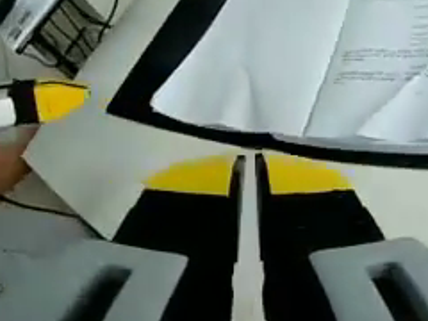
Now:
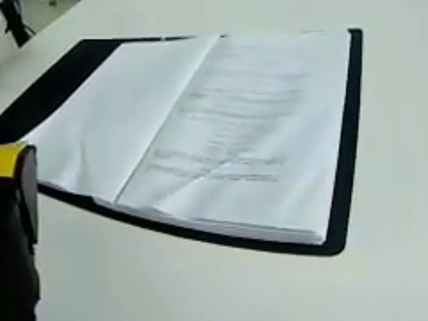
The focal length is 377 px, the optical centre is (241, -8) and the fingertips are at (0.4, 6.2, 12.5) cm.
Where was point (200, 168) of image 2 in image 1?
[410, 65]
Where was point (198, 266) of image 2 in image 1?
out of view
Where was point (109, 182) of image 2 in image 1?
[291, 109]
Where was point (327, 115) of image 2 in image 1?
out of view
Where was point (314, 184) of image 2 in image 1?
out of view
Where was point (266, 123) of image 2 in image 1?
out of view
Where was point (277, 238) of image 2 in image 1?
out of view
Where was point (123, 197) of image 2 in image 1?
[314, 125]
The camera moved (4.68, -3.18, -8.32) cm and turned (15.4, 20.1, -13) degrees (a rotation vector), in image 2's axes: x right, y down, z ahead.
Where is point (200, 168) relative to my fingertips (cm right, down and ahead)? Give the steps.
Match in image 1: (410, 65)
Lens distortion: too large to triangulate
Depth by eye ≈ 31.1 cm
Right of the camera ≈ -3.7 cm
Down from the camera ≈ 15.8 cm
From the fingertips = (right, down, depth) - fingertips = (-3.7, 15.8, 31.1) - (0.4, 6.2, 12.5) = (-4.1, 9.6, 18.6) cm
Between the fingers? no
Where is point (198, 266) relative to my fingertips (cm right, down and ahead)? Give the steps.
Match in image 1: out of view, so can't triangulate
Depth by eye ≈ 22.8 cm
Right of the camera ≈ -3.2 cm
Down from the camera ≈ 20.7 cm
From the fingertips = (right, down, depth) - fingertips = (-3.2, 20.7, 22.8) - (0.4, 6.2, 12.5) = (-3.6, 14.5, 10.3) cm
Between the fingers? no
